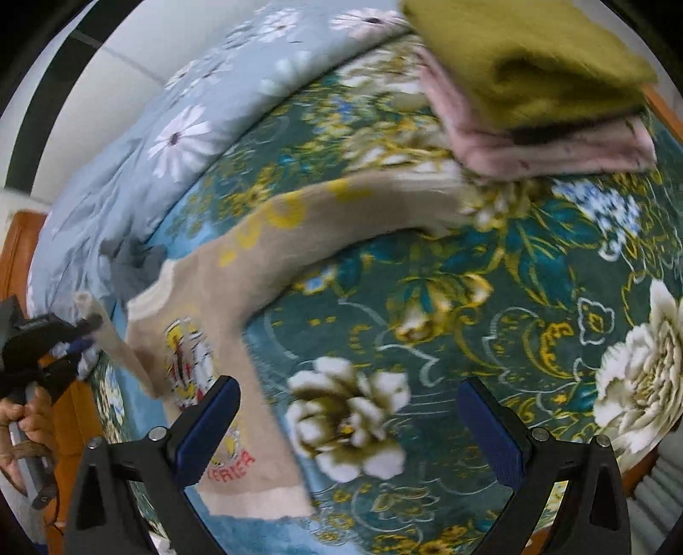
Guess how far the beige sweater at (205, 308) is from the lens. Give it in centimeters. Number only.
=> 36.6
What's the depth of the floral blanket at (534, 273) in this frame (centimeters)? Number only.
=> 20.9
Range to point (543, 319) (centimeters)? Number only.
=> 20.0
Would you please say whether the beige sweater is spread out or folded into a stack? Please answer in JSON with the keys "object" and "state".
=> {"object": "beige sweater", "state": "spread out"}
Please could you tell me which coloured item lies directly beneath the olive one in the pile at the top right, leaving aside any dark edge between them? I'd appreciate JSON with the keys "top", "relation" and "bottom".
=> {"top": "olive item", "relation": "on top of", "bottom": "pink item"}
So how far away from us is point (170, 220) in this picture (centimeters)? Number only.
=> 48.0
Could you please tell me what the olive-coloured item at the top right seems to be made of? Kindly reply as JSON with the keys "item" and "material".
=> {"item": "olive-coloured item", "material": "soft fabric"}
